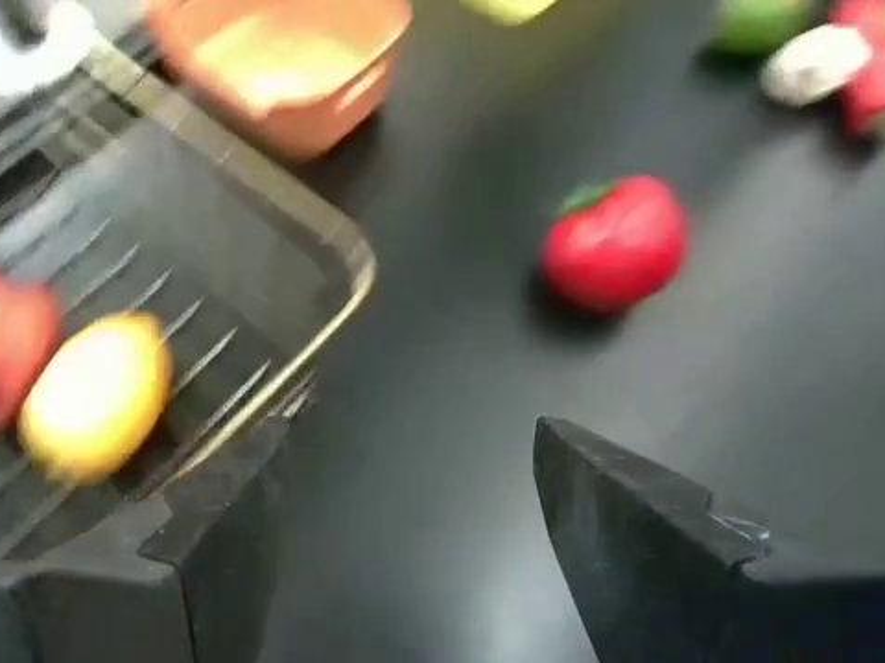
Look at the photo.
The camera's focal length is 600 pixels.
> To move the view from the lemon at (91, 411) over to the red fruit at (616, 245), should the camera pan right or left?
right
> Tap the red fruit at (616, 245) on its side nearest the lemon. Does it scoot left or right as the camera sees it?
right
> Trimming the image upward from its lower edge, which of the red fruit at (616, 245) or the lemon is the last to be trimmed off?
the red fruit
> Measuring in pixels up from the bottom edge of the photo, is the red fruit at (616, 245) at a lesser height than the lemon?
no
